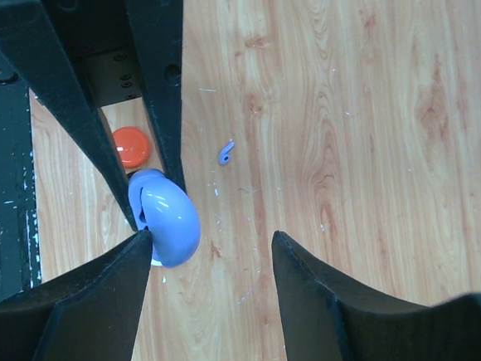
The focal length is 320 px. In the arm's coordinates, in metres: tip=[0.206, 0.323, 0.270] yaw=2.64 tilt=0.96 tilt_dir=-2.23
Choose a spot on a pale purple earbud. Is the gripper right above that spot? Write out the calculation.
Pale purple earbud: at (162, 207)
Spot straight below the gripper: (208, 238)
Offset right in the picture ≈ -0.022 m
Offset up in the picture ≈ 0.014 m
Picture right, in the arm's axes = (cos(yaw), sin(yaw)) = (cos(2.64), sin(2.64)) = (-0.877, 0.481)
Picture up, in the arm's axes = (-sin(yaw), cos(yaw)) = (-0.481, -0.877)
Move = offset right * picture right + offset up * picture up = -0.022 * (-0.877, 0.481) + 0.014 * (-0.481, -0.877) = (0.013, -0.023) m
Target = tip + move = (0.206, 0.323) + (0.013, -0.023) = (0.219, 0.300) m
Length of the move = sqrt(0.013^2 + (-0.023)^2) = 0.026 m
Lined up (within 0.02 m)? 0.026 >= 0.02, so no
